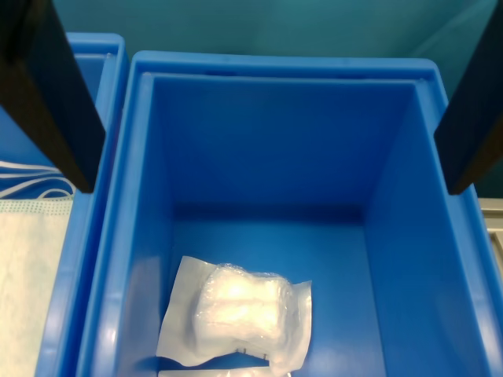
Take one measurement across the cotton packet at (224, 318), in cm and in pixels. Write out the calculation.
True size: about 8.5 cm
Edge pixels: (168, 307), (310, 335)
Size in pixels = sqrt((310 - 168)^2 + (335 - 307)^2) = 145 px
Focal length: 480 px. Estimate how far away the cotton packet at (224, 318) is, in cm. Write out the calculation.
Depth = focal length * true size / size in pixels = 480 * 8.5 / 145 = 28.1 cm
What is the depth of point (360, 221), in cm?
34.6
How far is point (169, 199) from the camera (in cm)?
30.2
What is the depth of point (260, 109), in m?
0.257
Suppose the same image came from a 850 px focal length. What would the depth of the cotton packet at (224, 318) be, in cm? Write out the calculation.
Depth = focal length * true size / size in pixels = 850 * 8.5 / 145 = 49.8 cm
